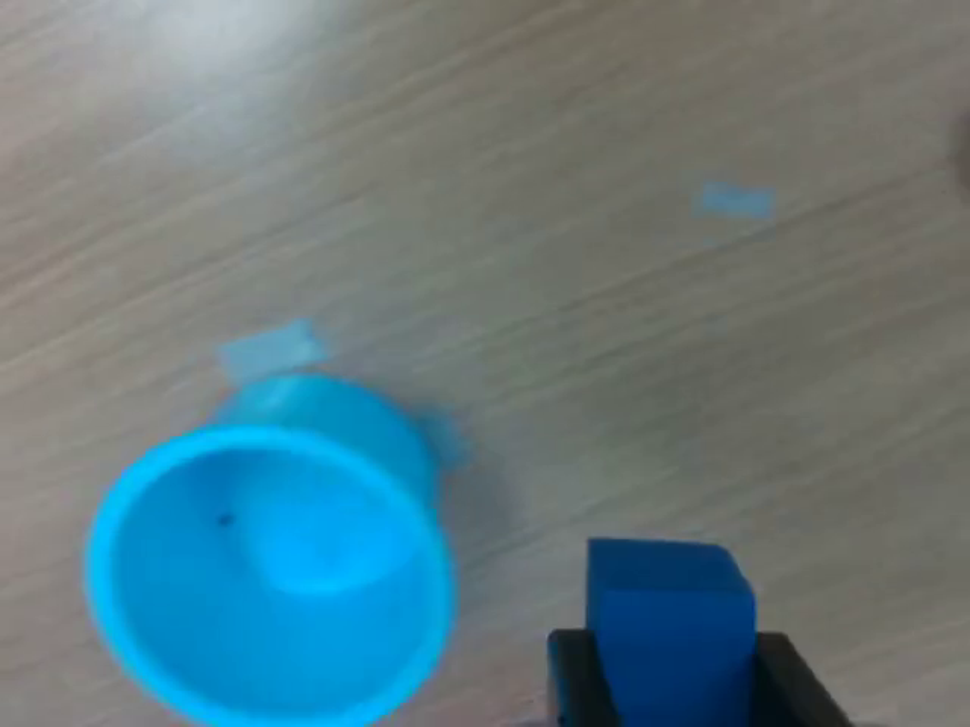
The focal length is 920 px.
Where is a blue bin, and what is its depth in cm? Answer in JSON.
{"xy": [270, 586], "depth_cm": 33.2}
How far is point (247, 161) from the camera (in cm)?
29.3
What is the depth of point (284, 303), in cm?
30.7
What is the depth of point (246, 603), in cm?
31.8
